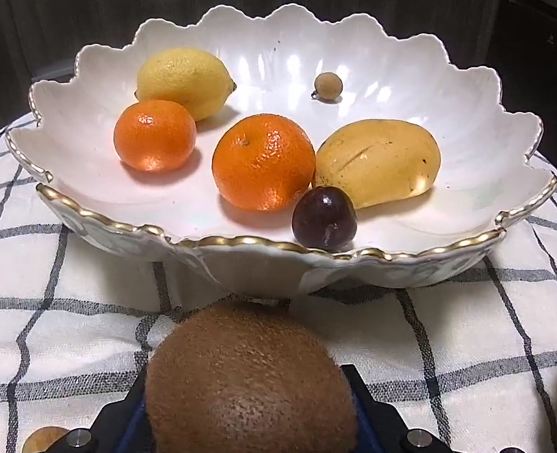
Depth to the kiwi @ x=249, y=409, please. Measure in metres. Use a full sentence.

The estimated depth of the kiwi @ x=249, y=409 from the camera is 0.068 metres.

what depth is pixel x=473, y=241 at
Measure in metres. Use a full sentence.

The estimated depth of pixel x=473, y=241 from the camera is 0.082 metres.

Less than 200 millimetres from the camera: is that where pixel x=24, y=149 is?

Yes

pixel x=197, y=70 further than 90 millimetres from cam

Yes

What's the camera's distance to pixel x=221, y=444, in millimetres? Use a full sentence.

Pixel x=221, y=444 sits 64 millimetres from the camera.

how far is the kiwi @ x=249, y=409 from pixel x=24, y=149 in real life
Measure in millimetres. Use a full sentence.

A straight line from pixel x=24, y=149 to the kiwi @ x=249, y=409 would be 134 millimetres long.

